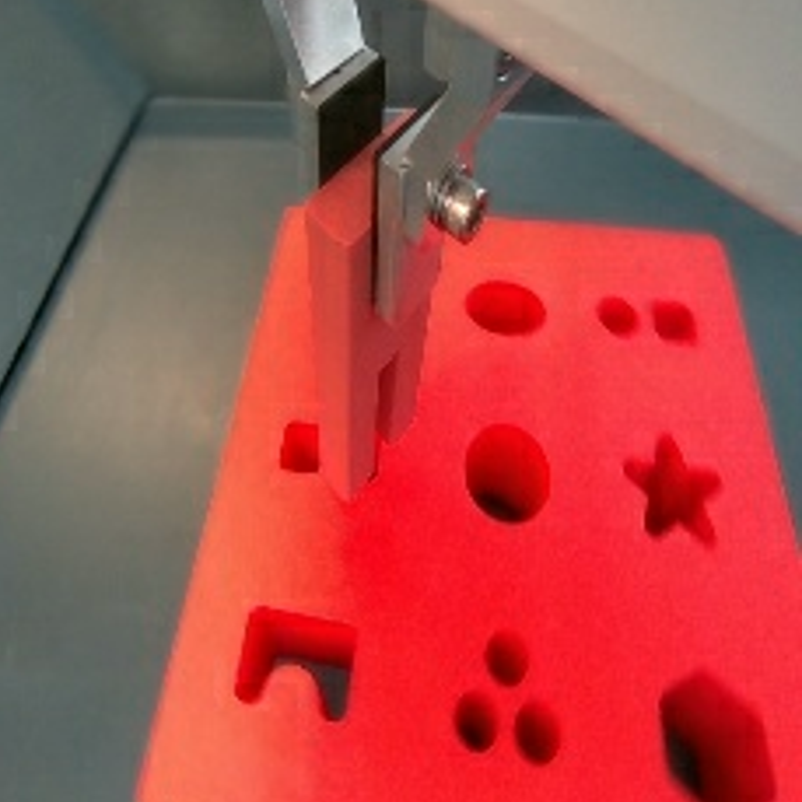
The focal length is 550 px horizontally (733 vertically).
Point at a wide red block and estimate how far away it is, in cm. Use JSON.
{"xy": [569, 586], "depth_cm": 20.3}
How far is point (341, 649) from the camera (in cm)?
21.9
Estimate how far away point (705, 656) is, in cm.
18.8
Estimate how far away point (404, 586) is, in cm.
20.8
